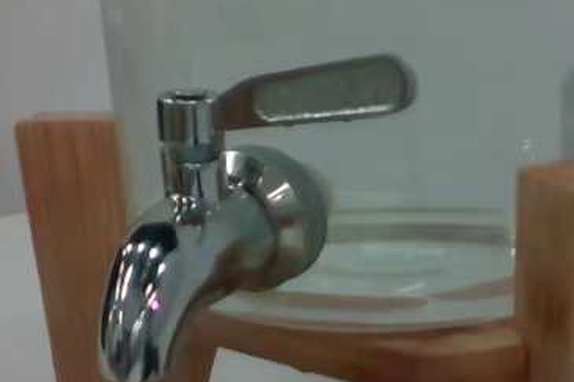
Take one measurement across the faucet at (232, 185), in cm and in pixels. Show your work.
Real size ~ 7.2 cm
Edge pixels: (114, 380), (305, 67)
Apparent size = sqrt((305 - 114)**2 + (380 - 67)**2) = 367 px
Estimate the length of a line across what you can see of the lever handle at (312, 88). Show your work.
Real size ~ 1.0 cm
Edge pixels: (310, 67), (317, 121)
Apparent size = sqrt((317 - 310)**2 + (121 - 67)**2) = 54 px
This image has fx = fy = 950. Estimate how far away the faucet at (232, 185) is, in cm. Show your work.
Distance = focal length * real size / apparent size = 950 * 7.2 / 367 = 18.6 cm
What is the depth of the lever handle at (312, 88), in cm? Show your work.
Distance = focal length * real size / apparent size = 950 * 1.0 / 54 = 17.6 cm
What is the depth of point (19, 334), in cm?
51.2
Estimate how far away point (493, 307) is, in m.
0.232
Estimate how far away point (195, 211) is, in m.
0.197
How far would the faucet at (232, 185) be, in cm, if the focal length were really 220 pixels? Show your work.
Distance = focal length * real size / apparent size = 220 * 7.2 / 367 = 4.3 cm
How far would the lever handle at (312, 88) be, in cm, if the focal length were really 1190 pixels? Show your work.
Distance = focal length * real size / apparent size = 1190 * 1.0 / 54 = 22.0 cm
